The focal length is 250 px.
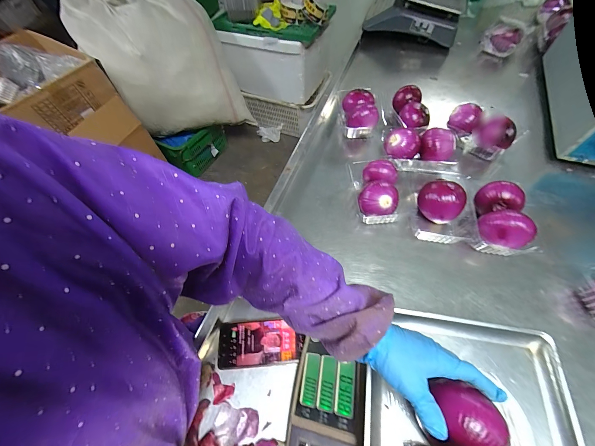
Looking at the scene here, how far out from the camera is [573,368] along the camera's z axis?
0.432 metres

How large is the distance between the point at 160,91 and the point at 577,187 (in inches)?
63.27

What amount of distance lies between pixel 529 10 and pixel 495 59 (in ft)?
1.396

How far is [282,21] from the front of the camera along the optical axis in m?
1.269

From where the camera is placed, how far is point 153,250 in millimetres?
187

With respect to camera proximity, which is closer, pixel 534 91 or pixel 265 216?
pixel 265 216

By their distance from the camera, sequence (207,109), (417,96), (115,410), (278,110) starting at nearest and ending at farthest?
(115,410)
(417,96)
(207,109)
(278,110)

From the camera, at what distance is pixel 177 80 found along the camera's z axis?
1.232 m

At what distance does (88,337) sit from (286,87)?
160.1 cm

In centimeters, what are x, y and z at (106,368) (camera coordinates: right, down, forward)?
(-13.8, 10.6, 18.3)

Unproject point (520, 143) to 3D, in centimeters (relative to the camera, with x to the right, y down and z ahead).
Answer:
(61.4, -21.9, 69.3)

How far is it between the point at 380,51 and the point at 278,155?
86.6 cm

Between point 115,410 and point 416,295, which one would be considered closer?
point 115,410

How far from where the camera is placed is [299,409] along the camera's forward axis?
0.392 meters

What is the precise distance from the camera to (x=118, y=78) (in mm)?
1206

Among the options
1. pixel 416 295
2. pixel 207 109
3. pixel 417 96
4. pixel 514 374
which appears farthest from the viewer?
pixel 207 109

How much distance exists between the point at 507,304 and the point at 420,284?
158 millimetres

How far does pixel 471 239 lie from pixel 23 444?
62.9 centimetres

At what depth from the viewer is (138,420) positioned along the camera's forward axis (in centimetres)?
21.1

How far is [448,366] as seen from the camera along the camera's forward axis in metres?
0.264

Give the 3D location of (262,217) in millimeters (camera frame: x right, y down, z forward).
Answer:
(-39, -7, 282)

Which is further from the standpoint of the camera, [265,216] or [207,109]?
[207,109]

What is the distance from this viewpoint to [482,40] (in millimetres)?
894
